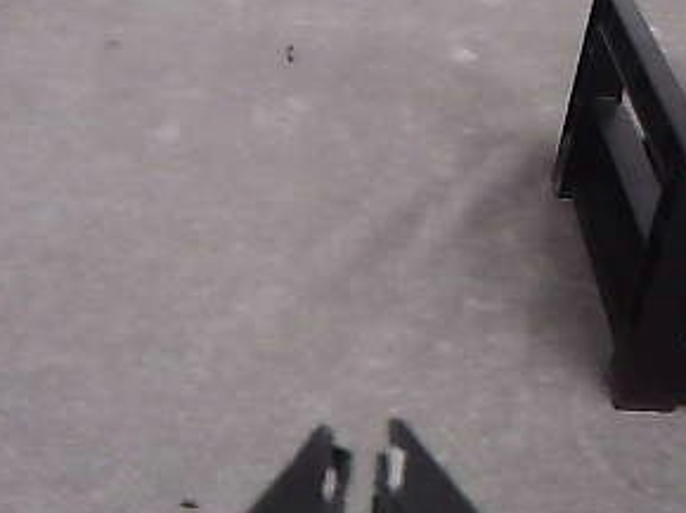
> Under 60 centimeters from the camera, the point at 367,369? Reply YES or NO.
YES
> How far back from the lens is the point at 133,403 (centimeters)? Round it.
It's roughly 29 centimeters from the lens.
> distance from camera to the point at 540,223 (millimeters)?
It's roughly 372 millimeters from the lens.
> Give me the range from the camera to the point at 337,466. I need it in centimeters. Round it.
Around 11 centimeters.
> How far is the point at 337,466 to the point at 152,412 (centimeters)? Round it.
I'd say 18 centimeters.
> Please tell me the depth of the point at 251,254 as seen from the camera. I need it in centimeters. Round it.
Roughly 35 centimeters.
